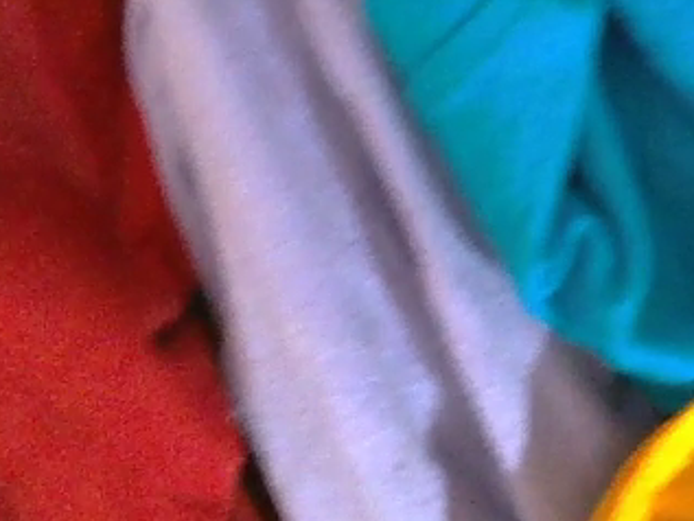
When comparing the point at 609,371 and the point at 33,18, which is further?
the point at 33,18

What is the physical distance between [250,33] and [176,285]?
49 millimetres

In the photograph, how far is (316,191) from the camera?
0.159m

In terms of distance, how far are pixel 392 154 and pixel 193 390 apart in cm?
5.7

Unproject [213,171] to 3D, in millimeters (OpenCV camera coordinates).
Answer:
(-24, -16, 161)

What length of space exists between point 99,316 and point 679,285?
10.4 centimetres

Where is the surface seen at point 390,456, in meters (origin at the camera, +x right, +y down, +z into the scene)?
(0.008, 0.037, 0.159)

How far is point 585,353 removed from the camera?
15.3cm

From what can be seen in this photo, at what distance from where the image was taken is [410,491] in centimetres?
16.0

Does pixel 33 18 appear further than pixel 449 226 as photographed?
Yes

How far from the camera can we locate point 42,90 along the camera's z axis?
181 mm

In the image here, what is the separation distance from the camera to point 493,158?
0.139 meters

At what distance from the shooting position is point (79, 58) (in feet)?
0.611

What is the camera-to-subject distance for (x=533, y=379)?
0.498ft

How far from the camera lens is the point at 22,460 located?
6.33 inches

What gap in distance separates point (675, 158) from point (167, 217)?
99mm

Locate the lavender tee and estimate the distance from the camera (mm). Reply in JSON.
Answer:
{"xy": [327, 381], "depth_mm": 158}
